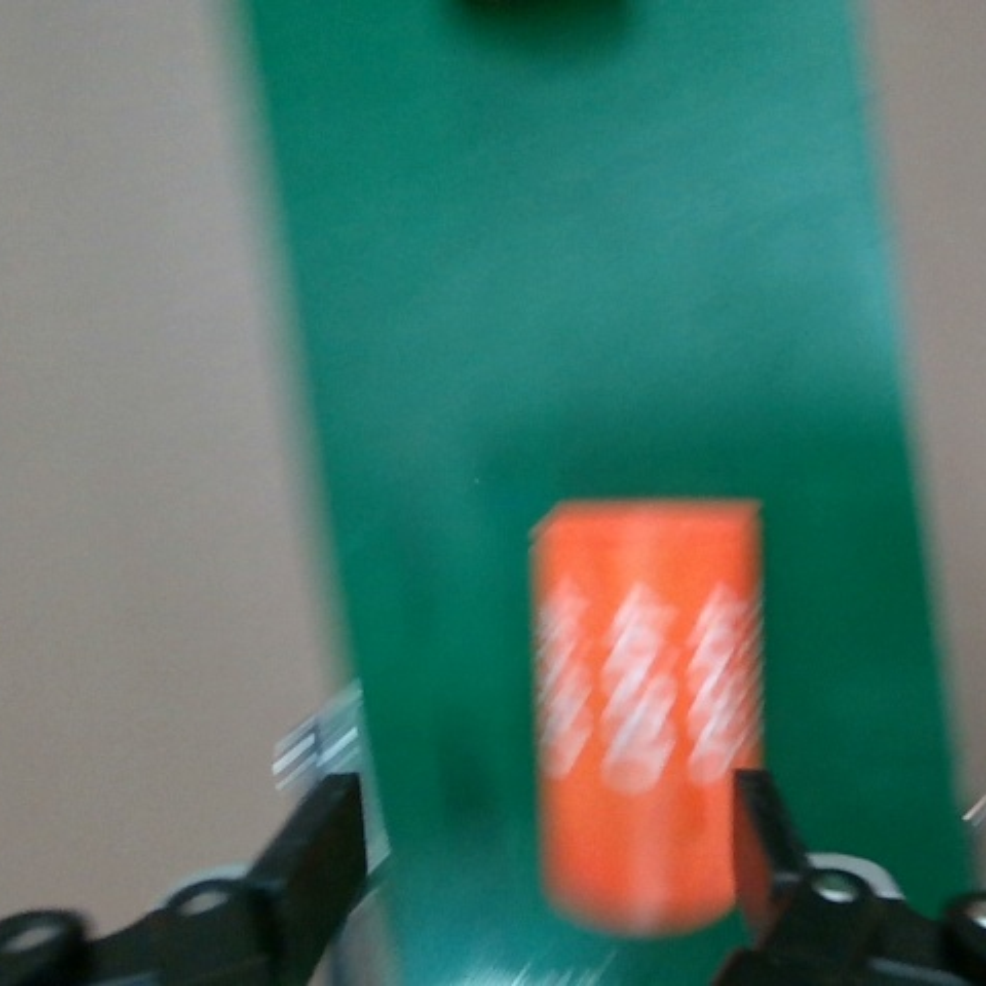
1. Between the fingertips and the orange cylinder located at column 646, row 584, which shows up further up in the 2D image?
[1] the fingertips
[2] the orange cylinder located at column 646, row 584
2
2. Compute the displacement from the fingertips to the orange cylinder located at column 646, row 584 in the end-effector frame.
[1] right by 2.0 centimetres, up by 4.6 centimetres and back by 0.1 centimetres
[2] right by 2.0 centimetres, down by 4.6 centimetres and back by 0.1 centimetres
1
